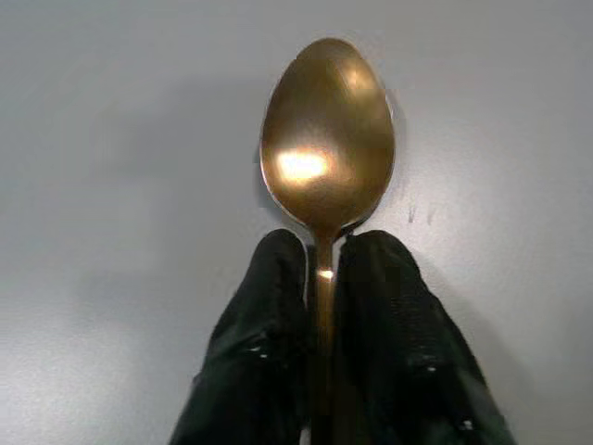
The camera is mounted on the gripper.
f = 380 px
How far away does pixel <375, 90> sit from the point where this was shot in centimeters? Tell me briefly.
Answer:
Pixel <375, 90> has a depth from the camera of 10.7 cm.
How far away does the gold spoon seen at <326, 167> sit from the point where this was shot in centimeters? Tell me briefly.
Answer:
The gold spoon seen at <326, 167> has a depth from the camera of 10.3 cm.
How far away does pixel <119, 334> sit from the point where this was shot in centimeters? Tell me briefly.
Answer:
Pixel <119, 334> has a depth from the camera of 10.5 cm.
How far away does pixel <337, 324> sit from the point where this was shot in centimeters? Tell me briefly.
Answer:
Pixel <337, 324> has a depth from the camera of 8.2 cm.
How far away does pixel <367, 35> sit from the point where this was shot in centimeters? Tell me briefly.
Answer:
Pixel <367, 35> has a depth from the camera of 12.3 cm.
